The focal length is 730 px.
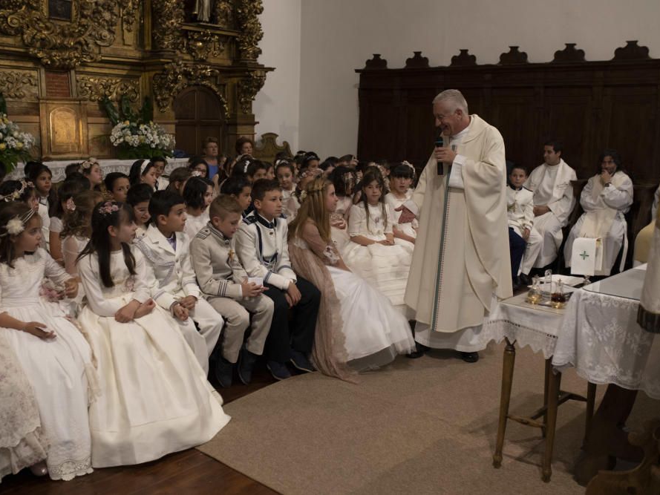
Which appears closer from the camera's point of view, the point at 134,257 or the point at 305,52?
the point at 134,257

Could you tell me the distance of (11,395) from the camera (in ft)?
11.2

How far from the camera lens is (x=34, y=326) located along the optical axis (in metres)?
3.66

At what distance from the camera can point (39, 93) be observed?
9904 mm

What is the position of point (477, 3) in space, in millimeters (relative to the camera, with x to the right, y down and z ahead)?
(2305, -3812, 11455)

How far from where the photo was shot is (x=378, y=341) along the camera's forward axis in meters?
5.19

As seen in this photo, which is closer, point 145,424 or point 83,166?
point 145,424

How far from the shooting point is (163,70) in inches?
427

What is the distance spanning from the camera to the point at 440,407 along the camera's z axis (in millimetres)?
4664

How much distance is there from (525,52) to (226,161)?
16.2 feet

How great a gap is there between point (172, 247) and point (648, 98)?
7.84 metres

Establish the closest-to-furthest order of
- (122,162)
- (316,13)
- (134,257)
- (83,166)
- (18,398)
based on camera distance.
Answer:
1. (18,398)
2. (134,257)
3. (83,166)
4. (122,162)
5. (316,13)

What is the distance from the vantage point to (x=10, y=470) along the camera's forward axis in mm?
3511

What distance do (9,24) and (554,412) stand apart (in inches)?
335

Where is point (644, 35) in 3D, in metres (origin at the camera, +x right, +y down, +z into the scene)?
(4.28, -2.89, 10.04)

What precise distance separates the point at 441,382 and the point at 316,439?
4.25ft

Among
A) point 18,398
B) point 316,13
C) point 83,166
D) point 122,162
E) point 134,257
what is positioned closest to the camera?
point 18,398

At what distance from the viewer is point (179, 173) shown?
6626mm

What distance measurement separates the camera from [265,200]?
5089 mm

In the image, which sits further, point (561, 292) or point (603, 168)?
point (603, 168)

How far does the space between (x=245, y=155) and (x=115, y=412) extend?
216 inches

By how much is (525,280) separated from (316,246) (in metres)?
3.59

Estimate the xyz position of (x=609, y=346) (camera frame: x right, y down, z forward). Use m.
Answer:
(1.27, 0.45, 3.33)
